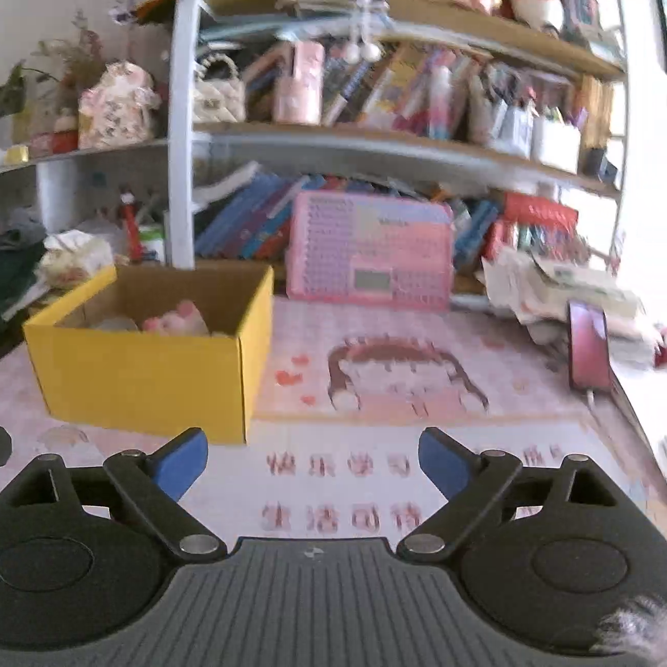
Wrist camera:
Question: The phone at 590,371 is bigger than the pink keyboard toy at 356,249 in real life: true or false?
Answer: False.

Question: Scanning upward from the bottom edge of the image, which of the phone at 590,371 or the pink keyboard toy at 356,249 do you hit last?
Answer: The pink keyboard toy.

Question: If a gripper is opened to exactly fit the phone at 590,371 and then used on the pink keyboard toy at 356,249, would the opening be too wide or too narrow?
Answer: Too narrow.

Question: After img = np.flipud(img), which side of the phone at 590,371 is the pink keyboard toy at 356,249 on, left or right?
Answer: Left.

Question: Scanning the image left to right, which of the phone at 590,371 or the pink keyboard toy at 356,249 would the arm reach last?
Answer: The phone.

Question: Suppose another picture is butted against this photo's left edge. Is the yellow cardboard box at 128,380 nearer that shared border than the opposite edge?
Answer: Yes.

